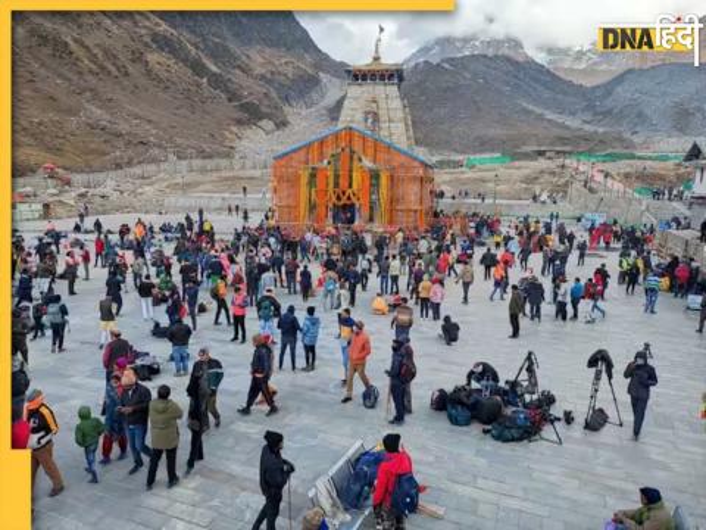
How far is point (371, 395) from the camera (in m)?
9.48
